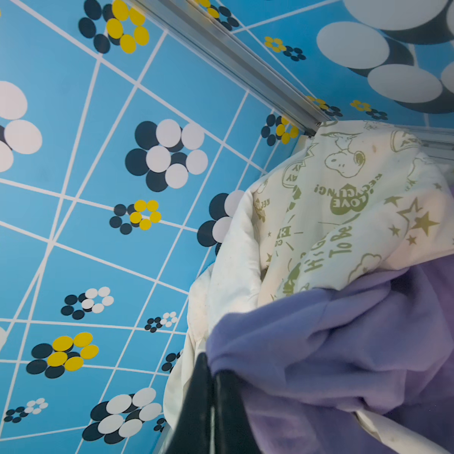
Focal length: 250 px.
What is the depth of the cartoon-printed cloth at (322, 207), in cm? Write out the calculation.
True size ≈ 20.4 cm
Endpoints: (252, 222), (446, 182)
Size in pixels = √((446 − 252)² + (222 − 182)²) = 198 px
Distance from the camera = focal length × true size / size in pixels = 250 × 20.4 / 198 = 25.8 cm
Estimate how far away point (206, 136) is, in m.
0.436
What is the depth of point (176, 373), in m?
0.571
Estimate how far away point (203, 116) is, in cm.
42.1
